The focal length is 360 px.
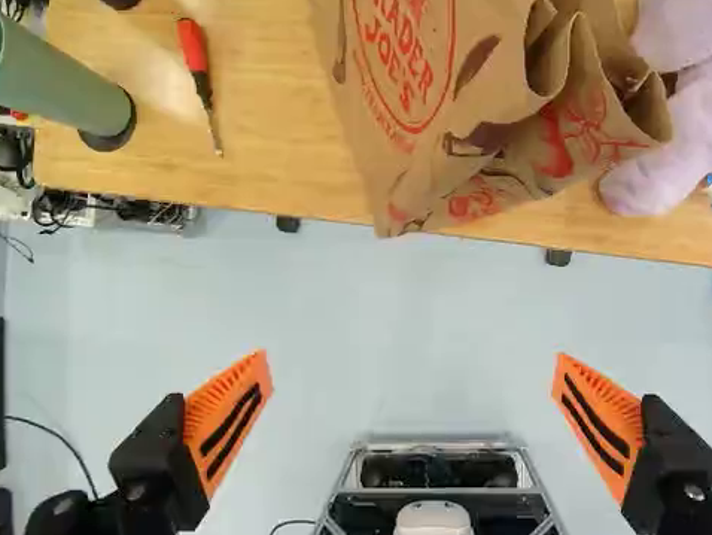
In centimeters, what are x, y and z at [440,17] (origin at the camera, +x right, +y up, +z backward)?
(5.8, 17.1, -24.4)

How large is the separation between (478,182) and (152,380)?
1392mm

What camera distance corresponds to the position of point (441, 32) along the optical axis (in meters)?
0.247

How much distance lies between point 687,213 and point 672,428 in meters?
0.437

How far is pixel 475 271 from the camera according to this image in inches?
43.84

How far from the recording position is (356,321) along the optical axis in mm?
1191

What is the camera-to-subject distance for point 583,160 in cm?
15.6

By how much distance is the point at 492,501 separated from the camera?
2.564 ft

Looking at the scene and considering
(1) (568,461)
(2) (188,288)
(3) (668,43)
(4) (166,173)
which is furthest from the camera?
(2) (188,288)

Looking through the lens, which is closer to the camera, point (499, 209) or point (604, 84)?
point (604, 84)

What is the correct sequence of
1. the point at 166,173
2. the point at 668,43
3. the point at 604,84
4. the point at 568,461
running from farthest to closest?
the point at 568,461, the point at 166,173, the point at 668,43, the point at 604,84

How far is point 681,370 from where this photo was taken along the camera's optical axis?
980mm

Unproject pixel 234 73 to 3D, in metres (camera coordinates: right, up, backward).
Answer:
(-0.157, 0.256, -0.514)

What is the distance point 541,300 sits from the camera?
1.071m

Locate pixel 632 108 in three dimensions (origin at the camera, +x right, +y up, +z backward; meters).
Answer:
(0.106, 0.062, -0.125)

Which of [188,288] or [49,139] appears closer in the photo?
[49,139]

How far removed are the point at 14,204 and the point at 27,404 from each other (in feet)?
3.096

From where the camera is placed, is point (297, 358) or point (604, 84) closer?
point (604, 84)

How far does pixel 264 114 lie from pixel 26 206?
29.80 inches

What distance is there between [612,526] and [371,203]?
4.581 ft

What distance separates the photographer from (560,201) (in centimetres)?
42.2

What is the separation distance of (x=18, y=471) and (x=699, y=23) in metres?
2.228

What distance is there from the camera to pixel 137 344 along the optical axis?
1348mm
